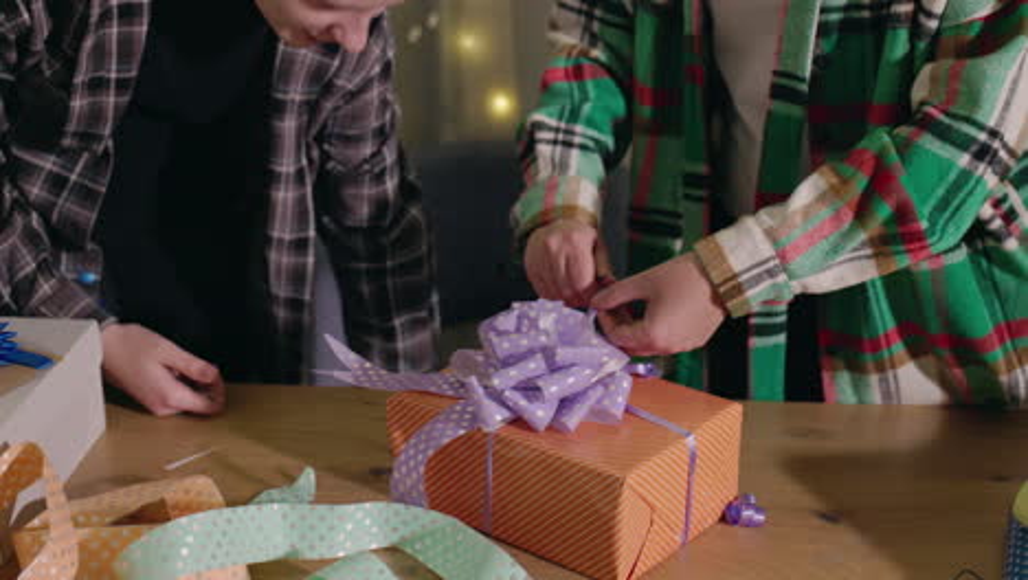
Distance between point column 405, row 299 and the flannel shirt cuff @ column 743, row 266 please
No need to be exact.
Answer: 0.8 m.
Which object has the greater depth, the flannel shirt cuff @ column 743, row 266 or point column 405, row 299?
Answer: Point column 405, row 299.
Length of the straight line joining point column 510, row 475 and point column 941, row 460? No need to be exact.
Answer: 0.4 m.
